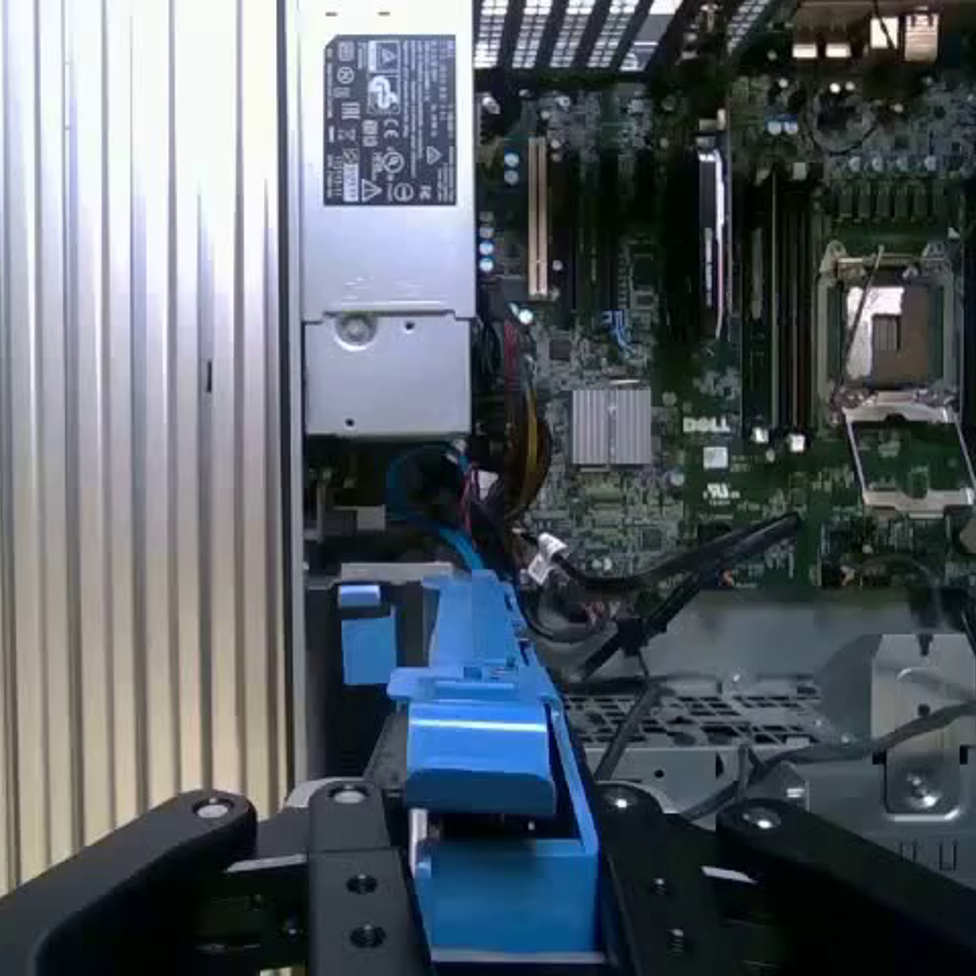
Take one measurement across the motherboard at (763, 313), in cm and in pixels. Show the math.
Actual size ≈ 27.9 cm
Edge pixels: (758, 74), (769, 584)
Size in pixels = sqrt((769 - 758)^2 + (584 - 74)^2) = 510 px
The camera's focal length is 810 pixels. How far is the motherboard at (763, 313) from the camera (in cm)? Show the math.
Distance = focal length * actual size / size in pixels = 810 * 27.9 / 510 = 44.3 cm
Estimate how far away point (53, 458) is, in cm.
47.0
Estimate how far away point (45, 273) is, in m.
0.466
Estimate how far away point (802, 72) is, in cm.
42.6
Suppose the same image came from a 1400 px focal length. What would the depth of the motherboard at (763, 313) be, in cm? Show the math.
Distance = focal length * actual size / size in pixels = 1400 * 27.9 / 510 = 76.6 cm
